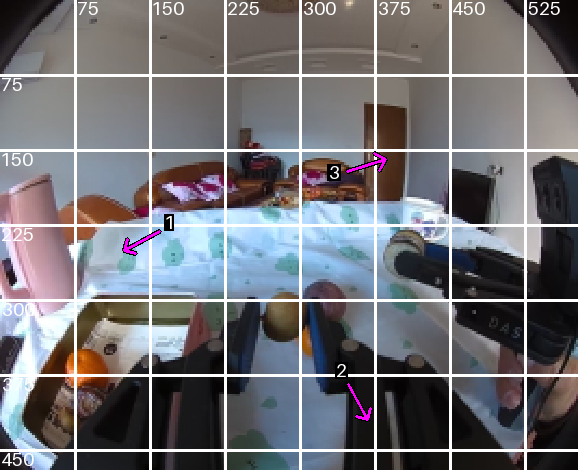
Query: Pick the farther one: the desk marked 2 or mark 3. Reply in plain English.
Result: Between the desk marked 2 and mark 3, the greater distance from the camera belongs to mark 3.
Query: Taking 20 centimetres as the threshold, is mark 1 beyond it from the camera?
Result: Yep.
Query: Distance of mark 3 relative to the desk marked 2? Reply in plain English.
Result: Straight-line distance, the desk marked 2 to mark 3: 459.5 centimetres.
